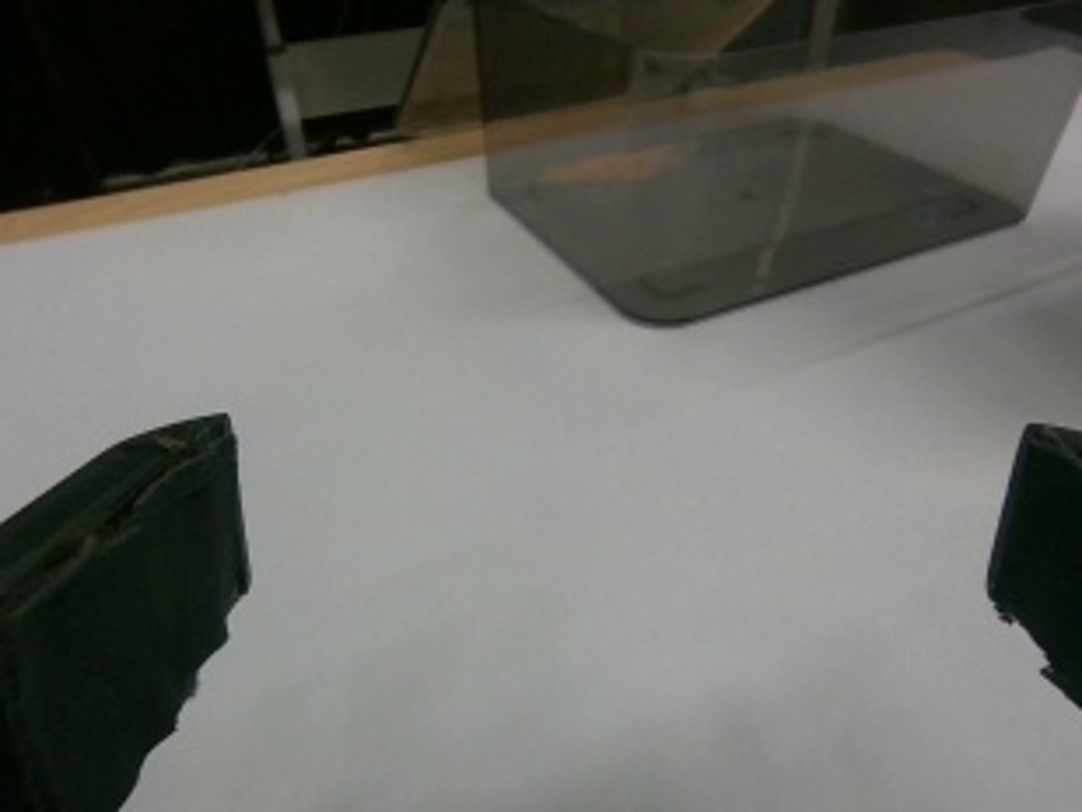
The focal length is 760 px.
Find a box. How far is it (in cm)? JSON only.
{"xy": [733, 155], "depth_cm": 25.6}
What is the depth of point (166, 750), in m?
0.17
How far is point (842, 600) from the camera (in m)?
0.20
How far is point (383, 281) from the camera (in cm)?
32.5
